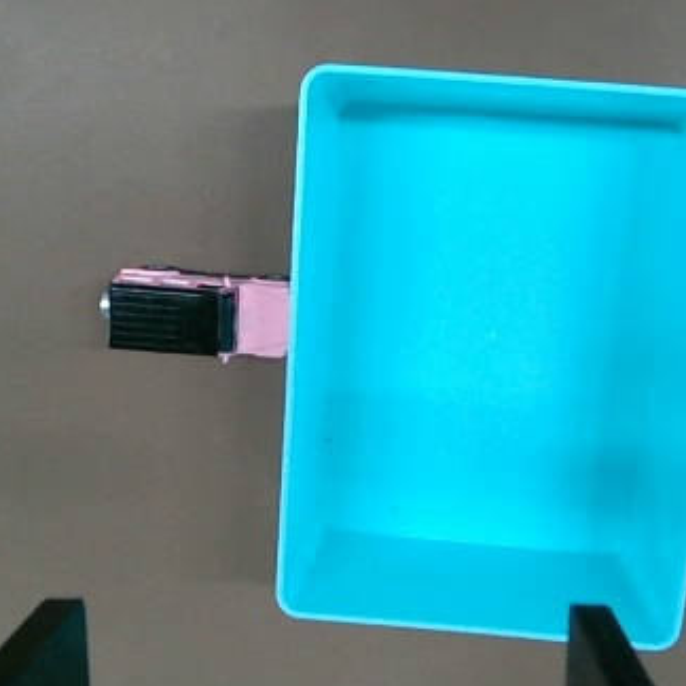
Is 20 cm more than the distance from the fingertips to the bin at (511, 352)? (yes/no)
no
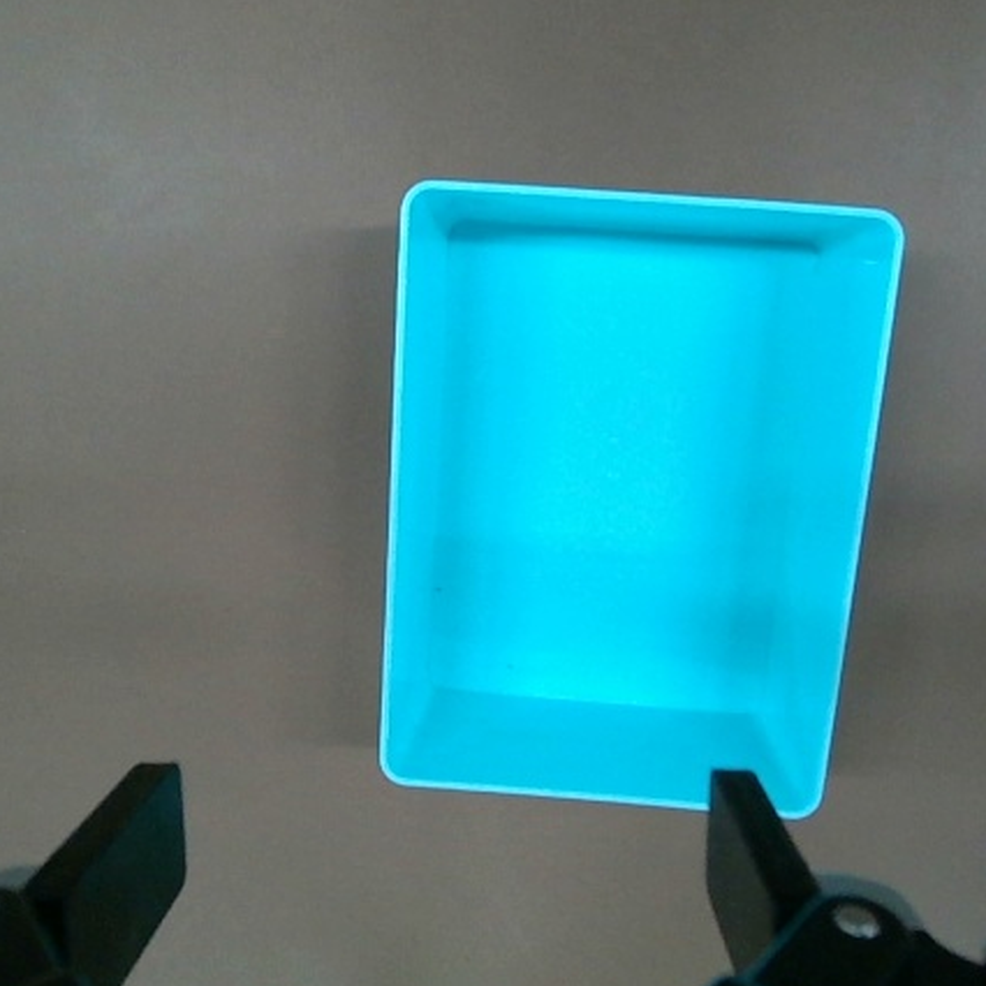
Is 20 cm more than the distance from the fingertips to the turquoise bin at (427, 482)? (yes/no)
no
